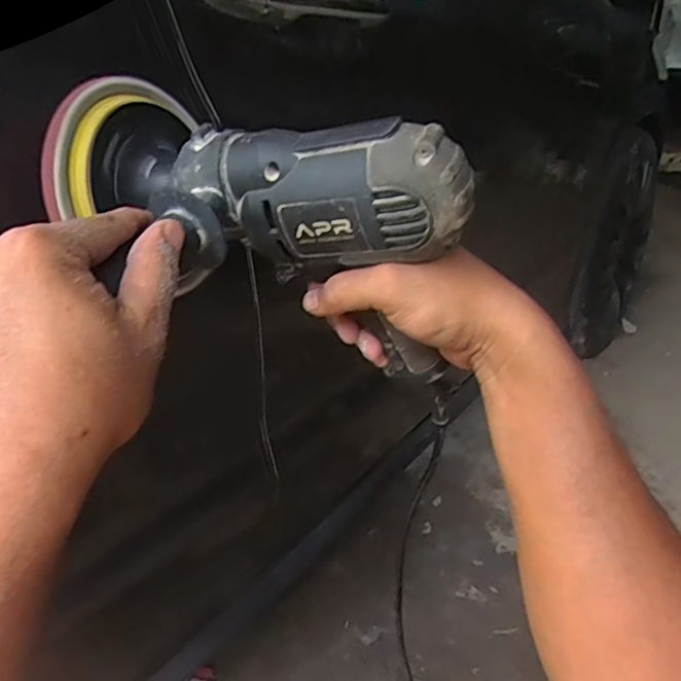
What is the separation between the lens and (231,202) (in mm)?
341

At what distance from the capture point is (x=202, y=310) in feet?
3.64

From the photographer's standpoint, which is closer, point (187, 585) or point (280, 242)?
point (280, 242)

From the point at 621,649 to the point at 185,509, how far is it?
0.96 metres

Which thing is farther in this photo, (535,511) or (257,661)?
(257,661)

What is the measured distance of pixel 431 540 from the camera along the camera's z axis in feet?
4.12

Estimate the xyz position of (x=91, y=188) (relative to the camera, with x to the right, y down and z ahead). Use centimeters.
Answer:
(-14.2, -8.7, 34.2)

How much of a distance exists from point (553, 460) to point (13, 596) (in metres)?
0.26

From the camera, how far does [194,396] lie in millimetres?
1158

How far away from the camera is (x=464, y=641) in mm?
1034

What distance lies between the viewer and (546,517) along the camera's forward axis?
1.078ft

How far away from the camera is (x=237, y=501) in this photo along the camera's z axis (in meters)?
1.16

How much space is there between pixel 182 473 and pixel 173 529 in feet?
0.34

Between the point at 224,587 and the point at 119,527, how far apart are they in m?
0.22

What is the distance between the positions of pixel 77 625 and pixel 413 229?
3.190ft

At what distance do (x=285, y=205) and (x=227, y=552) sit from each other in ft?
3.15

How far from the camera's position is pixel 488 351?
1.142ft

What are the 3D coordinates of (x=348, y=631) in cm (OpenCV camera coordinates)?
(1.4, 51.6, 106.5)

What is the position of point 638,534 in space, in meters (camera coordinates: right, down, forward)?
(0.154, 0.100, 0.310)

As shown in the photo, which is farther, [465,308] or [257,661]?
[257,661]

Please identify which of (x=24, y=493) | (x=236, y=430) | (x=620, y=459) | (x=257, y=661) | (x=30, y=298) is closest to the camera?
(x=24, y=493)

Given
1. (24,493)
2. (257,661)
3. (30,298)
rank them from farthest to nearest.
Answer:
(257,661)
(30,298)
(24,493)

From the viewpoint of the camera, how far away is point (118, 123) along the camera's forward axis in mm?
354
